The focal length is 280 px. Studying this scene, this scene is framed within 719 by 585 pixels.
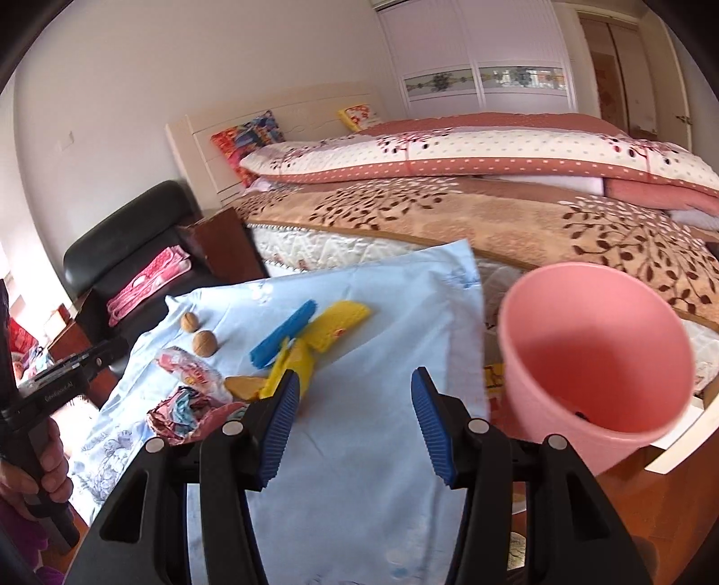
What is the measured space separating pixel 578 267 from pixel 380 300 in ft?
0.821

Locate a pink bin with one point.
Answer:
(593,356)

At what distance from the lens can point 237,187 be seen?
53.68 inches

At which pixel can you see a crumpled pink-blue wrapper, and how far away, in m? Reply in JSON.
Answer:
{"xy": [189, 414], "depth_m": 0.216}

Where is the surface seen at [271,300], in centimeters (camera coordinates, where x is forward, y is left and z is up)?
(40.7, 13.0, 0.8)

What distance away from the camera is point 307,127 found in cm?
155.1

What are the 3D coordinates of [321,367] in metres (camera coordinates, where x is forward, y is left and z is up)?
(0.274, 0.036, -0.062)

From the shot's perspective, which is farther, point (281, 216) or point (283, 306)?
point (281, 216)

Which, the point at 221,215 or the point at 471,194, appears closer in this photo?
the point at 471,194

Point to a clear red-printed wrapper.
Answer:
(193,369)

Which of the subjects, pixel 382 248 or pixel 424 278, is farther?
pixel 382 248

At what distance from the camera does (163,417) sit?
8.83 inches

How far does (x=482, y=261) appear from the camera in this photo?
0.437 meters

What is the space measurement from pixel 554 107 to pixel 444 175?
2060 mm

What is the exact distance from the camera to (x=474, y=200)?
495mm

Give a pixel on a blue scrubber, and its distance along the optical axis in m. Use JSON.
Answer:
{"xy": [283, 335], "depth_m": 0.274}

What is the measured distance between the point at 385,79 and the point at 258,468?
3019 millimetres

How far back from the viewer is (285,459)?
7.95 inches

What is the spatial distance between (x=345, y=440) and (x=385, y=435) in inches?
1.31

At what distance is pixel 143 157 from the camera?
1007 millimetres

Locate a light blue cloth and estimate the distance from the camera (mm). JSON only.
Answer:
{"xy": [405, 315], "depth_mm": 301}

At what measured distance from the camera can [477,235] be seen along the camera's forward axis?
16.47 inches
